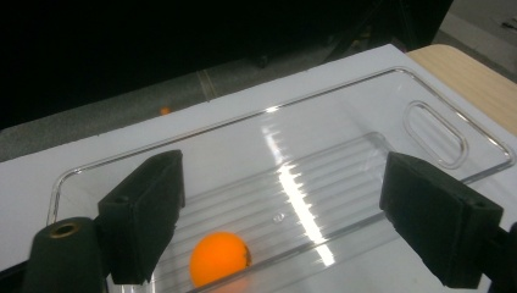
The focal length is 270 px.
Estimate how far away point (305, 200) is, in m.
0.22
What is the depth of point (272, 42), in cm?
120.3
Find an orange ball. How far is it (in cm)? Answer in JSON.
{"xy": [221, 256], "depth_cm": 15.6}
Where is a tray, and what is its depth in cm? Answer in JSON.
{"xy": [284, 165], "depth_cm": 23.9}
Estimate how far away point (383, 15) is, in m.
1.21
